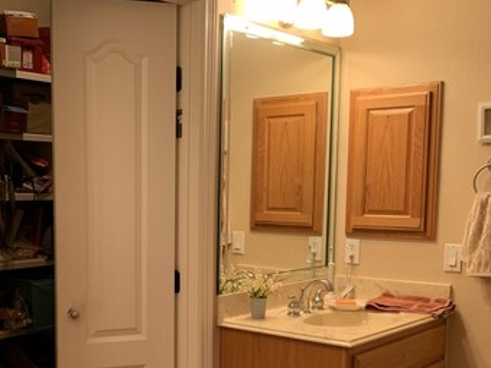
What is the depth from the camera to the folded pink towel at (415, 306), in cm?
302.5
